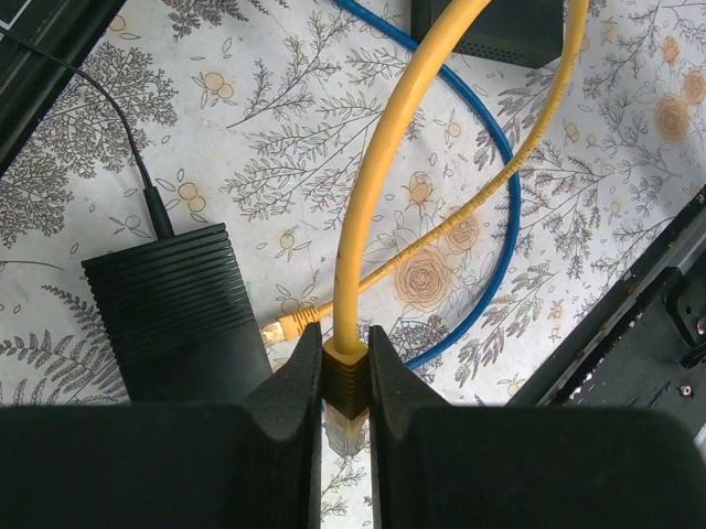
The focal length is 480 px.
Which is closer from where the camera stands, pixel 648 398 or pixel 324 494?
pixel 324 494

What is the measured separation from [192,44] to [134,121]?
52mm

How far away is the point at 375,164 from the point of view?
0.308 feet

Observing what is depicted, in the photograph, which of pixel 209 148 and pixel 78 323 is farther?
pixel 209 148

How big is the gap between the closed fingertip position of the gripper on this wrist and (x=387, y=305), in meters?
0.142

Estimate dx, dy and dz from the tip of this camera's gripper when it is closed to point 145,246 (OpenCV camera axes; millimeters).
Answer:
(-94, -29, 67)

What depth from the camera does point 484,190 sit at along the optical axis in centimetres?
29.7

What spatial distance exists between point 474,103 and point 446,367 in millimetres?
172

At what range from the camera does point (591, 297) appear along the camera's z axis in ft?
1.137

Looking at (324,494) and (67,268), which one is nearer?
(324,494)

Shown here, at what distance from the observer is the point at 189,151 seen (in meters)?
0.250

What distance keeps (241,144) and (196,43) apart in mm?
57

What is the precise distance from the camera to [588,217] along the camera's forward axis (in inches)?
13.62

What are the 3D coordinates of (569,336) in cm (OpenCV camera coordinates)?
(15.8, 5.3, 34.2)

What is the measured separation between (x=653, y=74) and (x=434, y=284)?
258 mm

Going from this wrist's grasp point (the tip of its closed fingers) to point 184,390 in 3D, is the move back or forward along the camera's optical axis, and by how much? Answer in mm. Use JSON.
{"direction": "forward", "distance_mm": 74}

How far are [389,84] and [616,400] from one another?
0.283 m

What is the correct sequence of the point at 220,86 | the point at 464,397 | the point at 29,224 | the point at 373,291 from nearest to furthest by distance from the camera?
1. the point at 29,224
2. the point at 220,86
3. the point at 373,291
4. the point at 464,397

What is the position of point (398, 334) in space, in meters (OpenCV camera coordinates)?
(0.028, 0.043, 0.291)

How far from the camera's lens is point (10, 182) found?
0.731 ft

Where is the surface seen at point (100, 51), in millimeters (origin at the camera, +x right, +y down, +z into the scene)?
(-125, -106, 236)

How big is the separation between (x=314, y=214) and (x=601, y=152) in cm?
22.8

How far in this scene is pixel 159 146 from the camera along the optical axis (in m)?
0.245

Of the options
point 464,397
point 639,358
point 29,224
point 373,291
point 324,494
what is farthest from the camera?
point 639,358

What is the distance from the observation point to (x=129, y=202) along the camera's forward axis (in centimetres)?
24.0

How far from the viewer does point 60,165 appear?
0.230 metres

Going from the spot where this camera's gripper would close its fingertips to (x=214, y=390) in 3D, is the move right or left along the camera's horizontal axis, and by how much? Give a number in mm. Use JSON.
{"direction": "left", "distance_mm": 66}
